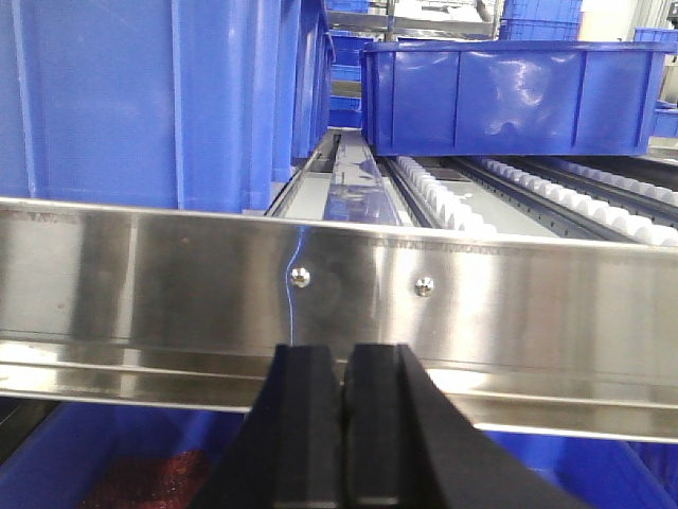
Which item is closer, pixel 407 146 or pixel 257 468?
pixel 257 468

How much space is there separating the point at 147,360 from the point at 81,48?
0.491ft

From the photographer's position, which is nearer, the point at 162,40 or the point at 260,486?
the point at 260,486

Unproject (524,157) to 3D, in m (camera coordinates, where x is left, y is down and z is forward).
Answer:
(-0.308, -0.133, 0.880)

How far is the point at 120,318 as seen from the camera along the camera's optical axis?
0.811 feet

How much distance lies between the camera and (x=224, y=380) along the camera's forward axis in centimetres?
25.4

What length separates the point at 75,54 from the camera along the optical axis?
24.8 cm

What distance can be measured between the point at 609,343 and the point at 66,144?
10.94 inches

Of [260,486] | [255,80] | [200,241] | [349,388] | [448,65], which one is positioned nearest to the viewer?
[260,486]

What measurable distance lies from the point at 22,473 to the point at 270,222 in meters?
0.652

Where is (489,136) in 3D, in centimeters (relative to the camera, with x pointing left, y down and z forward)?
(-23.6, -15.8, 82.8)

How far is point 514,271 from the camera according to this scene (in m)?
0.241

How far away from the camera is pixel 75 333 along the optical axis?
25.1 cm

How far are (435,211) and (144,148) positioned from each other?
0.220 meters

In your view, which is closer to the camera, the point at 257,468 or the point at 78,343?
the point at 257,468

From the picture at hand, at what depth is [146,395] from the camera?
0.256 meters

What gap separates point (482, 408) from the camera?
256mm

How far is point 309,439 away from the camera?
0.079 metres

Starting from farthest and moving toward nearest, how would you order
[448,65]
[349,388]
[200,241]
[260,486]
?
1. [448,65]
2. [200,241]
3. [349,388]
4. [260,486]

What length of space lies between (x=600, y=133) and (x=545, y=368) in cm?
69.3

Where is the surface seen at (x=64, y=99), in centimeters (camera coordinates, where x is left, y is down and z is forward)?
(13.2, -6.6, 25.5)

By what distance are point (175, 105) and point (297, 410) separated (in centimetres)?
20.6

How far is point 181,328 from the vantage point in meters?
0.247
